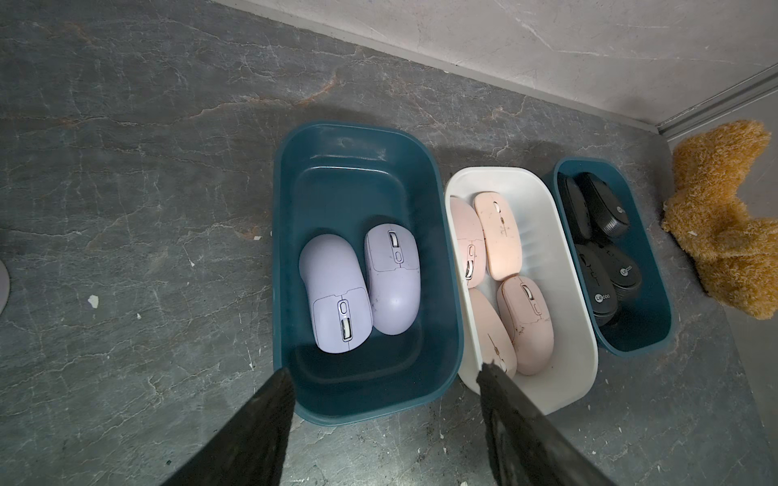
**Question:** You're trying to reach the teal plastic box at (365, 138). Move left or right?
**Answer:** Left

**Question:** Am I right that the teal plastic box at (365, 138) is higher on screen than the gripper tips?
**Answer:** Yes

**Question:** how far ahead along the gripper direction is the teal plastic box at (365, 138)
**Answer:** 24.2 centimeters

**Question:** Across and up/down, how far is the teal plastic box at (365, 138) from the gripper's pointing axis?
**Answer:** 2.4 centimeters to the left / 4.0 centimeters up

